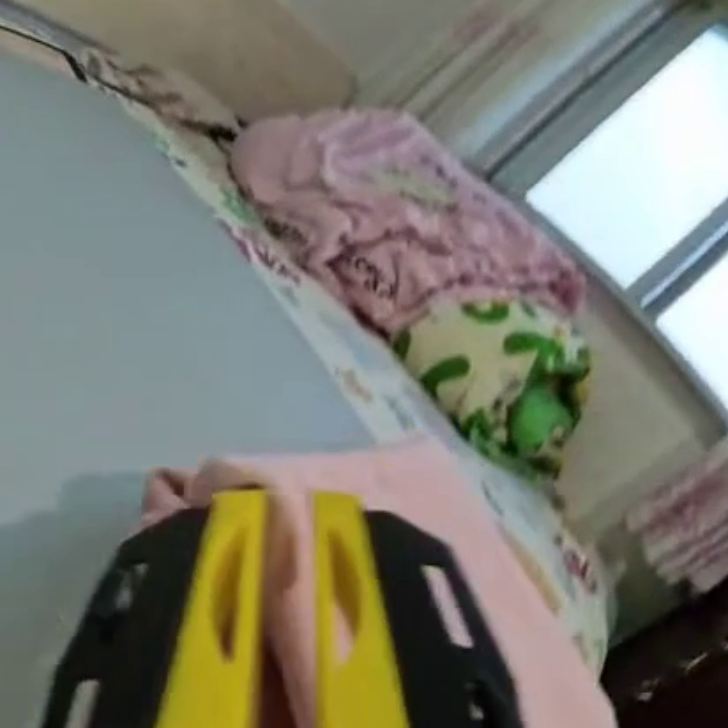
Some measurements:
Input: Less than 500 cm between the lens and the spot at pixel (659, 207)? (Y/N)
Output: Y.
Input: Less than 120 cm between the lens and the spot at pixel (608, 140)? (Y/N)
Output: N.
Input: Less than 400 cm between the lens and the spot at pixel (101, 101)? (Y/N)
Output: Y.
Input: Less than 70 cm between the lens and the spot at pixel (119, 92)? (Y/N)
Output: N.
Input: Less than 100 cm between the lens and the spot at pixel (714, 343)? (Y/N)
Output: N.
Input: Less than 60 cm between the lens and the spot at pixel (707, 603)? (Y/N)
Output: N.
